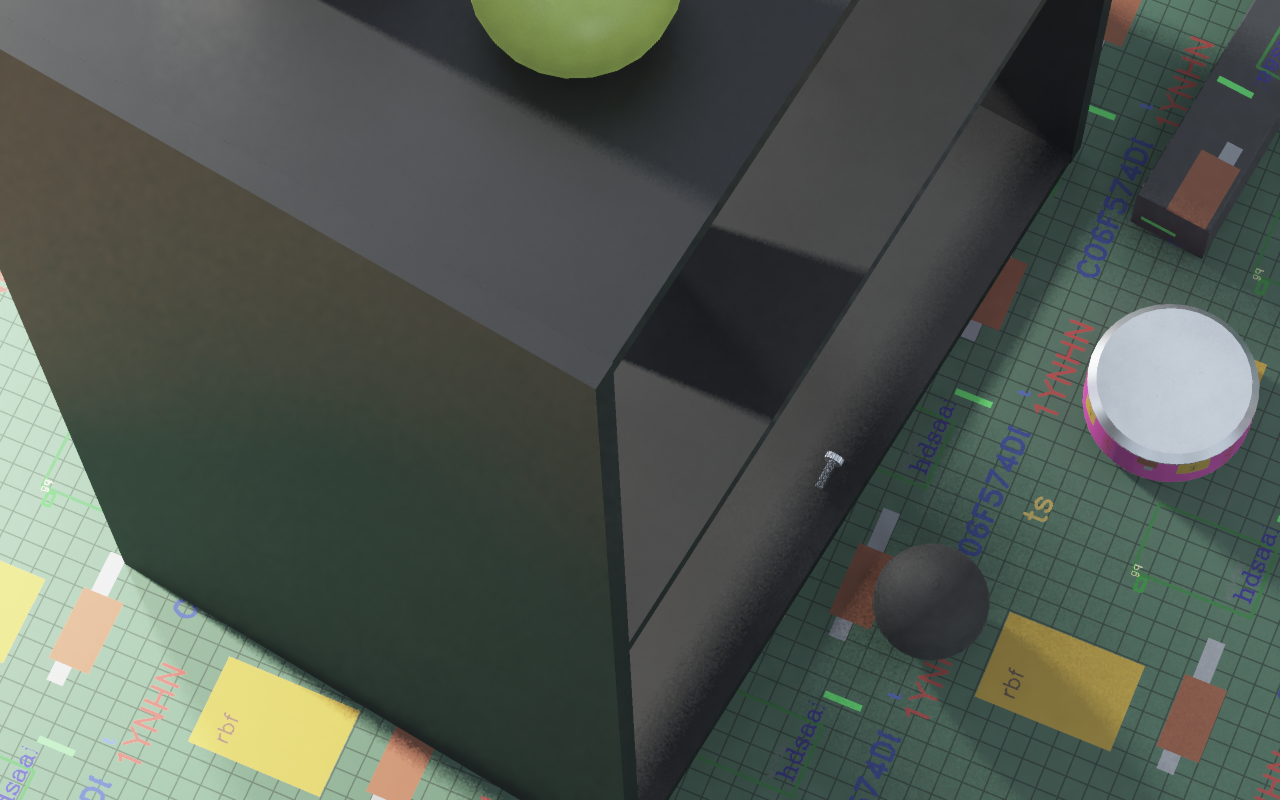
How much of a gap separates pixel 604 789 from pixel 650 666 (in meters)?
0.142

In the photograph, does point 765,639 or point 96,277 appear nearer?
point 96,277

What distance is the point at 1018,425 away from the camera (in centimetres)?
202.7

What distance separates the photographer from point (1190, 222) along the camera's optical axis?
202.7cm

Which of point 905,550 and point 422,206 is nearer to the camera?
point 422,206

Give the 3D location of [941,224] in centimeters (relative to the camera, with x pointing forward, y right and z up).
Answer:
(205.5, 15.3, 8.9)

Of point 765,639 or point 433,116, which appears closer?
point 433,116

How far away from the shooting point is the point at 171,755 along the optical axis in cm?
197.3

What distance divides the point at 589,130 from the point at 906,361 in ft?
2.197

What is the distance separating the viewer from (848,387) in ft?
6.641

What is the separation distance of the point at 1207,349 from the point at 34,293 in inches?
24.97

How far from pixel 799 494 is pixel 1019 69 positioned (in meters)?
0.239

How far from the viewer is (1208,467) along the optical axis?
2.001 metres

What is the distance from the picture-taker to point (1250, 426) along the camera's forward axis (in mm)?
2025

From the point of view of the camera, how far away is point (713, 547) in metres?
1.995

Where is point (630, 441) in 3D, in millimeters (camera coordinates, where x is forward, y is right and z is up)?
(1678, -4, -17)

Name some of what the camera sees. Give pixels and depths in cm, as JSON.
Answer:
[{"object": "bolt", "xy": [828, 468], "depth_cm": 200.2}]

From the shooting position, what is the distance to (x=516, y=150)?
1378mm
